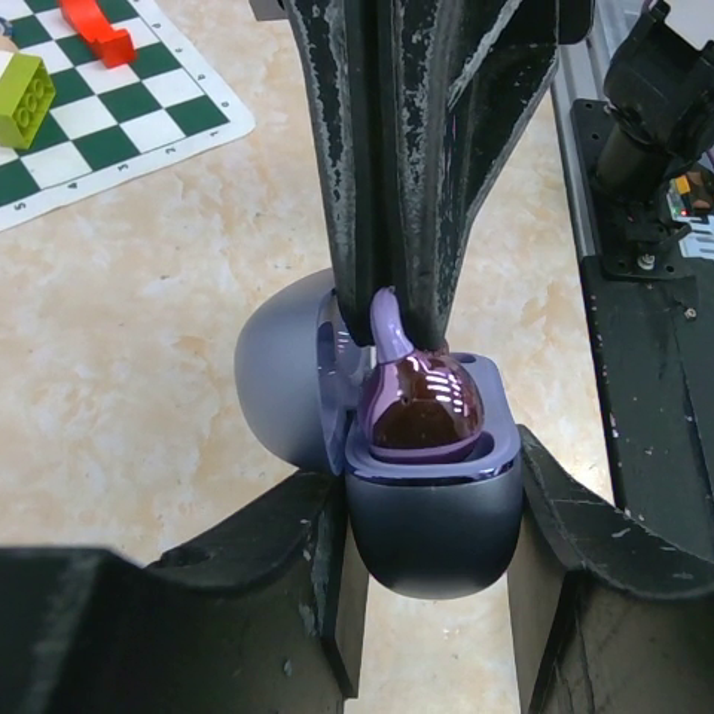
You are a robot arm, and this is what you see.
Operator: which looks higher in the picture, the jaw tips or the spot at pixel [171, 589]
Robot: the jaw tips
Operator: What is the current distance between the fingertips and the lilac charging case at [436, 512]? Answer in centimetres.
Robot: 6.2
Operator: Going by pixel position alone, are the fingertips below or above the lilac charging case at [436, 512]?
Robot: above
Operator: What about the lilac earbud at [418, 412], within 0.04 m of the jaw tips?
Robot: no
